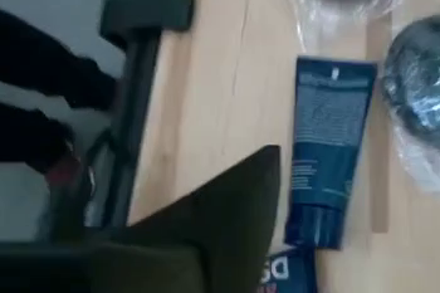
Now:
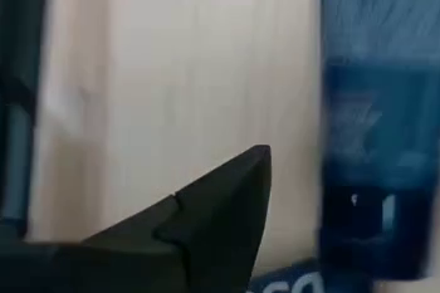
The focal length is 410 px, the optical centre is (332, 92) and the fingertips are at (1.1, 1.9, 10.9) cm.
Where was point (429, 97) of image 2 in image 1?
[344, 161]
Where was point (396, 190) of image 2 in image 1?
[323, 206]
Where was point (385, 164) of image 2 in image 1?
[319, 193]
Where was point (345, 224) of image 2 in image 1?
[299, 221]
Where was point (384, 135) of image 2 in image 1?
[319, 179]
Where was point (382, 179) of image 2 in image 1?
[317, 200]
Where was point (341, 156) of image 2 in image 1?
[297, 189]
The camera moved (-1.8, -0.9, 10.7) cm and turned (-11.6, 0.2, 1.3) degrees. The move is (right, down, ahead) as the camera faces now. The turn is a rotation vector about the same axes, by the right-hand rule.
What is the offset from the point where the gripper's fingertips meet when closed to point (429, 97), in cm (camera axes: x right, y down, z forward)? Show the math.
Same point in image 1: (344, 161)
Lens distortion: small
With the camera's turn undone = (344, 161) rotated by (11.6, -0.2, -1.3) degrees = (343, 77)
Parallax in x = 343 - 429 = -86 px
Pixels from centre = 343 - 332 = 11 px
Depth = (focal length · move right - pixels from centre · move ahead) / parallax = (410 · (-1.8) - 11 · 10.7) / (-86) = (-738 - 117.7) / (-86) = -855.7 / (-86) = 10.0 cm
Right of the camera = (x - centre x) · depth / focal length = (429 - 332) · 10.0 / 410 = 2.4 cm
Down from the camera = (y - centre y) · depth / focal length = (97 - 92) · 10.0 / 410 = 0.1 cm
From the fingertips = (right, down, depth) - fingertips = (2.4, 0.1, 10.0) - (1.1, 1.9, 10.9) = (1.3, -1.8, -0.9) cm
Between the fingers? no
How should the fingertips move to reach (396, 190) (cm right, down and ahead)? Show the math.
Same point in image 1: (323, 206)
Lens distortion: small
With the camera's turn undone = (323, 206) rotated by (11.6, -0.2, -1.3) degrees = (323, 120)
Parallax in x = 323 - 396 = -73 px
Pixels from centre = 323 - 332 = -9 px
Depth = (focal length · move right - pixels from centre · move ahead) / parallax = (410 · (-1.8) - (-9) · 10.7) / (-73) = (-738 - (-96.3)) / (-73) = -641.7 / (-73) = 8.8 cm
Right of the camera = (x - centre x) · depth / focal length = (396 - 332) · 8.8 / 410 = 1.4 cm
Down from the camera = (y - centre y) · depth / focal length = (190 - 92) · 8.8 / 410 = 2.1 cm
From the fingertips = (right, down, depth) - fingertips = (1.4, 2.1, 8.8) - (1.1, 1.9, 10.9) = (0.3, 0.2, -2.1) cm
Between the fingers? yes
